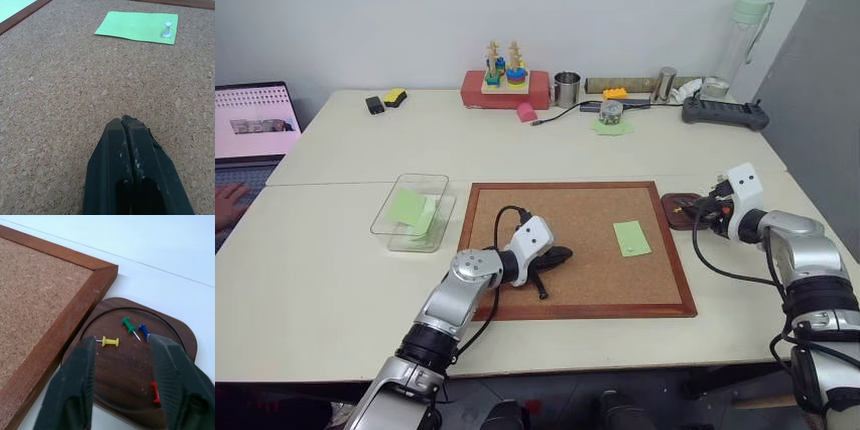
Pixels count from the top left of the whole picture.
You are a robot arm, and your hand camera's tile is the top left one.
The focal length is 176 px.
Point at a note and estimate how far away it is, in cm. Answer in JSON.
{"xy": [137, 27], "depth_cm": 17.3}
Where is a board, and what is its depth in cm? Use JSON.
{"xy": [53, 89], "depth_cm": 12.9}
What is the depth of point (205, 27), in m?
0.165
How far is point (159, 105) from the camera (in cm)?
11.4
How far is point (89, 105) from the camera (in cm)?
11.8
